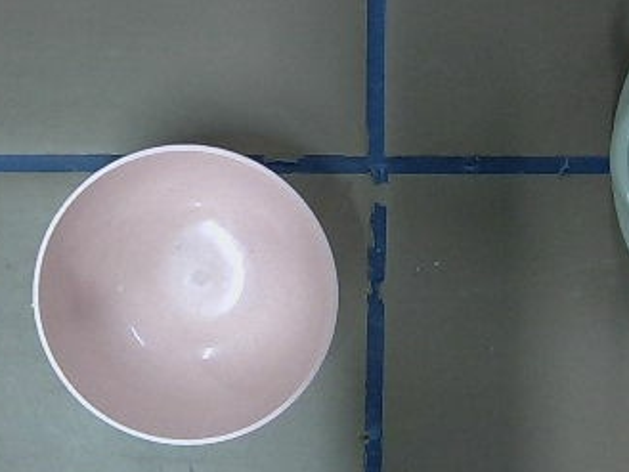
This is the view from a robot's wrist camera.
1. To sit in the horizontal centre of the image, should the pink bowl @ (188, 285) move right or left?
right
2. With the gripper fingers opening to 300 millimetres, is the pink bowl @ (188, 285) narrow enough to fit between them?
yes
